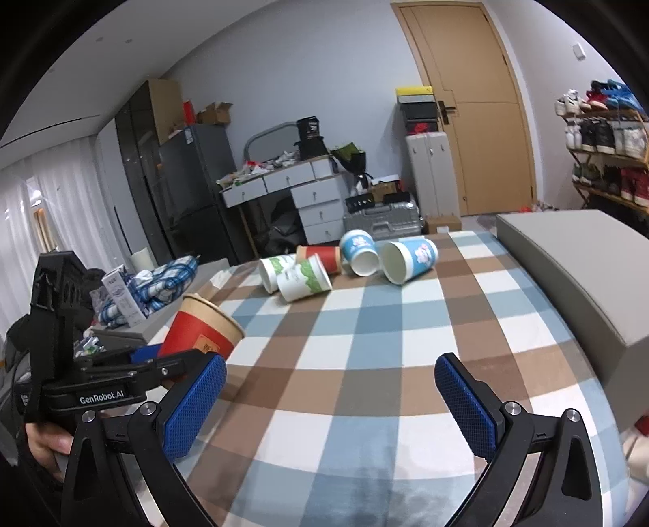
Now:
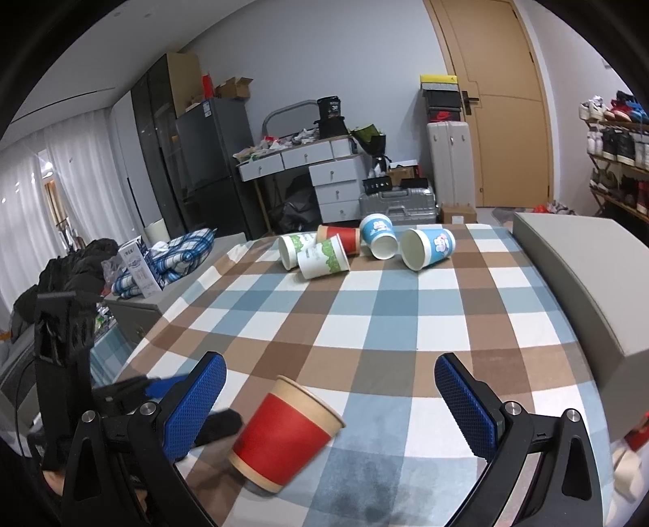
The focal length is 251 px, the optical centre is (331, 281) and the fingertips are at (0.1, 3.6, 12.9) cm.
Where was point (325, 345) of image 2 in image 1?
[308, 368]
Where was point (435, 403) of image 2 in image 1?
[424, 420]
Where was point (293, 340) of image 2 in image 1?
[275, 365]
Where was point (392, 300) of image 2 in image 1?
[375, 316]
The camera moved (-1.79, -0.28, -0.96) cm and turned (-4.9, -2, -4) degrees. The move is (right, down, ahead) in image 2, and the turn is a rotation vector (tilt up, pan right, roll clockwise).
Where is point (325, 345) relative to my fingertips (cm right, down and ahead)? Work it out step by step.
In image 1: (308, 368)
Lens distortion: too large to triangulate
Depth ≈ 30.5 cm
Right of the camera ≈ -0.7 cm
Down from the camera ≈ 8.0 cm
Offset = (right, down, depth) − fingertips = (-0.7, 8.0, 30.5) − (0.1, 3.6, 12.9) = (-0.8, 4.4, 17.6) cm
Between the fingers? no
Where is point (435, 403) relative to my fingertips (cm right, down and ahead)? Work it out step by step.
In image 1: (424, 420)
Lens distortion: too large to triangulate
Depth ≈ 20.3 cm
Right of the camera ≈ 9.8 cm
Down from the camera ≈ 11.5 cm
Offset = (right, down, depth) − fingertips = (9.8, 11.5, 20.3) − (0.1, 3.6, 12.9) = (9.7, 7.9, 7.4) cm
Between the fingers? no
